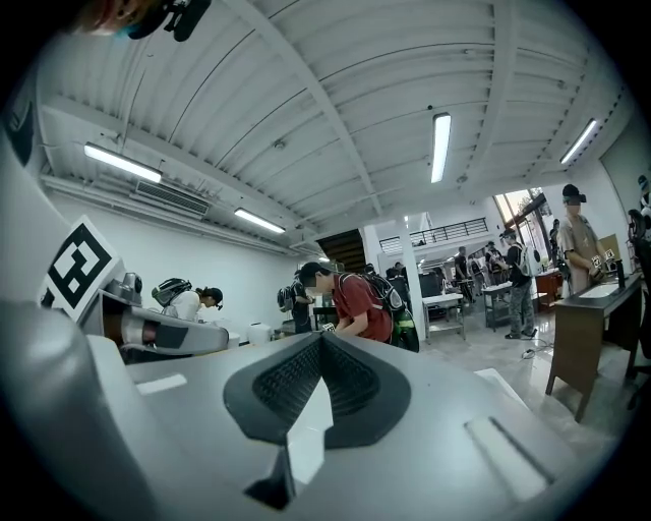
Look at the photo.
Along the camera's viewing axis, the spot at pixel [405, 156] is 1.70 m out.
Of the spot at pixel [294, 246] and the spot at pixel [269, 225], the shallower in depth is the spot at pixel [269, 225].
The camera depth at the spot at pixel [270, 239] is 3.79 m.
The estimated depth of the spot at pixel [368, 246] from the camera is 3.44 m.
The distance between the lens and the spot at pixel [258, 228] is 3.26 m.
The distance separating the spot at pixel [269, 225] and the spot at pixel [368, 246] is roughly 2.17 m.
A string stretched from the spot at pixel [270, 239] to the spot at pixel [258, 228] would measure 0.57 m.
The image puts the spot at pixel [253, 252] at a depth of 3.49 m.
